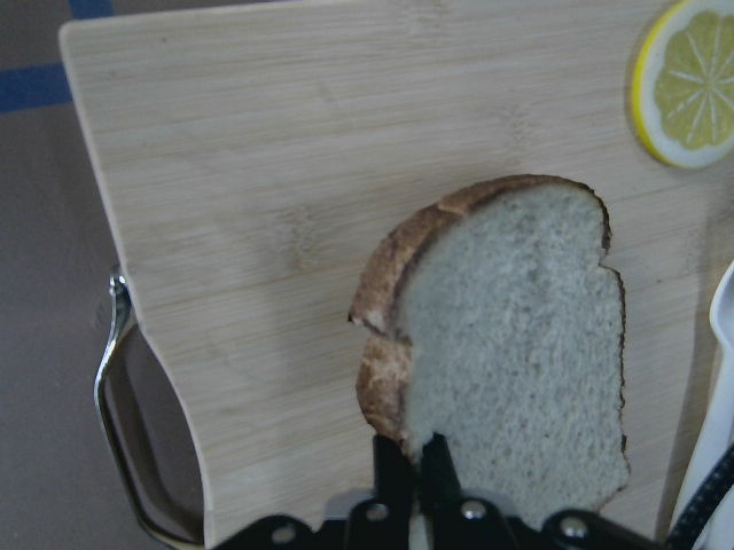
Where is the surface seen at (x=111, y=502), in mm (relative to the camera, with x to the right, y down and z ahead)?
(-83, 73, 171)

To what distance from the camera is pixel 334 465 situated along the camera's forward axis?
0.576ft

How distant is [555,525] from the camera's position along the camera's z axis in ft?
0.35

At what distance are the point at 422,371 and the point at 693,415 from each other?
0.17 metres

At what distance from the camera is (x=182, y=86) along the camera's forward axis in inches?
5.36

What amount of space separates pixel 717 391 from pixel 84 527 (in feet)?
0.83

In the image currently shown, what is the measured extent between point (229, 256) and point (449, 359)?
0.220 ft

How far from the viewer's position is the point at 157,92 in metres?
0.14

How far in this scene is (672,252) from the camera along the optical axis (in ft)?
0.68

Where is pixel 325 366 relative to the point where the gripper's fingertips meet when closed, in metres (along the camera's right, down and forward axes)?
(-0.025, -0.029, 0.006)

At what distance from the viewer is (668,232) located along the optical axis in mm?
204

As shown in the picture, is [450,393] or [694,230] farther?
[694,230]

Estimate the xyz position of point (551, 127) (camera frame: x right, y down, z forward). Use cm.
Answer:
(6.0, -4.9, 17.5)

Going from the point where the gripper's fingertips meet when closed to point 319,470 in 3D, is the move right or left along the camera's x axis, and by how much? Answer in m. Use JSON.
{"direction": "left", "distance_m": 0.028}

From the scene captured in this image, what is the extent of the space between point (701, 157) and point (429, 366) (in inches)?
5.40

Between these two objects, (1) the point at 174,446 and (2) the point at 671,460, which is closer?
(1) the point at 174,446

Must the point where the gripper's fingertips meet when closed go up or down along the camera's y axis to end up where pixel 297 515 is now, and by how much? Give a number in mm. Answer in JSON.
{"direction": "down", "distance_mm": 22}

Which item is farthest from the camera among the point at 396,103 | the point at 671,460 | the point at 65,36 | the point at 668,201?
the point at 671,460

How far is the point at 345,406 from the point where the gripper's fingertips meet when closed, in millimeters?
27

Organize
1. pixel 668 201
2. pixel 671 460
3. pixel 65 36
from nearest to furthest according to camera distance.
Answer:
pixel 65 36
pixel 668 201
pixel 671 460

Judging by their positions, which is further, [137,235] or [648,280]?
[648,280]

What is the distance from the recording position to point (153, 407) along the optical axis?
167mm

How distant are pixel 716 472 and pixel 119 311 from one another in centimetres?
25.4

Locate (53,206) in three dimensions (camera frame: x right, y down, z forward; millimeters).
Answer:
(-86, -19, 145)

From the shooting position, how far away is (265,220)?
150mm

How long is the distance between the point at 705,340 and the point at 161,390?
8.56 inches

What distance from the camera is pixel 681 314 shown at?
21.8 cm
